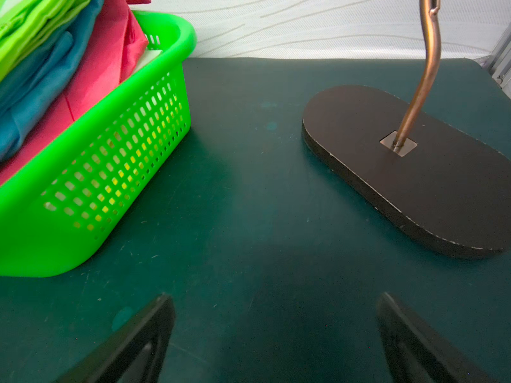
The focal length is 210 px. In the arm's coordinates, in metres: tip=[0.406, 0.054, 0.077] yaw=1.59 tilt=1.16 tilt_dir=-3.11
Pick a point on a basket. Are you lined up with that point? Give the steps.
Basket: at (105, 159)
Where the gripper would land if it went straight down: (270, 335)
Offset right in the picture ~ -0.124 m
Offset up in the picture ~ 0.097 m
Picture right, in the arm's axes = (cos(yaw), sin(yaw)) = (cos(1.59), sin(1.59)) = (-0.019, 1.000)
Picture up, in the arm's axes = (-sin(yaw), cos(yaw)) = (-1.000, -0.019)
Move = offset right * picture right + offset up * picture up = -0.124 * (-0.019, 1.000) + 0.097 * (-1.000, -0.019) = (-0.095, -0.126) m
Target = tip + move = (0.406, 0.054) + (-0.095, -0.126) = (0.311, -0.072) m
Length of the move = sqrt((-0.095)**2 + (-0.126)**2) = 0.158 m
Lined up (within 0.02 m)? 0.158 >= 0.02, so no
